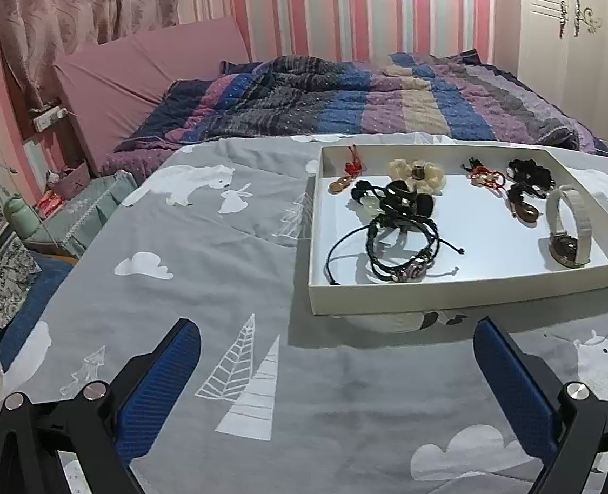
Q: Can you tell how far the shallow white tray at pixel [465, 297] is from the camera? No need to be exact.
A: I'd estimate 232 mm.
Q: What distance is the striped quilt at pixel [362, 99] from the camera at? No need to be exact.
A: The depth is 1389 mm.
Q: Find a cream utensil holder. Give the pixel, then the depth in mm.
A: There isn't a cream utensil holder in this view.
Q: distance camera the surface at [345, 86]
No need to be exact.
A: 1552 mm or so.
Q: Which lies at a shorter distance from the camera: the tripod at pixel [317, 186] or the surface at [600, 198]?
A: I don't see a tripod.
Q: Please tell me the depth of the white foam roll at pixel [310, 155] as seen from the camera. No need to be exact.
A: I don't see any white foam roll in this image.
